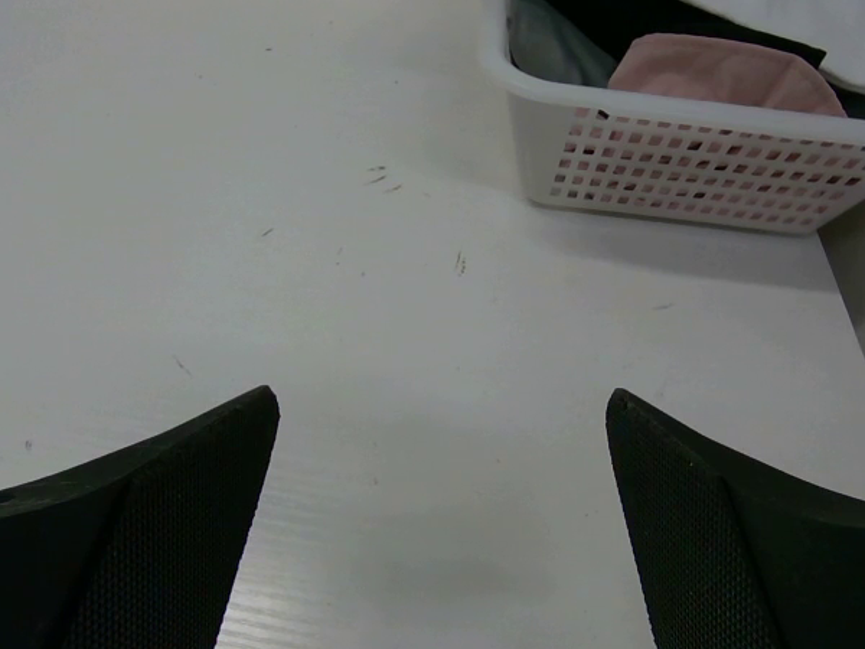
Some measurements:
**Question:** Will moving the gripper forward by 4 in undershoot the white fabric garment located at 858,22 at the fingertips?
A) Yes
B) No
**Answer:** A

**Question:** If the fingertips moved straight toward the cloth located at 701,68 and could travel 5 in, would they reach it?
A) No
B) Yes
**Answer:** A

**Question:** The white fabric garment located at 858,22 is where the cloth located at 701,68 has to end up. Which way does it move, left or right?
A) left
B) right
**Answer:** B

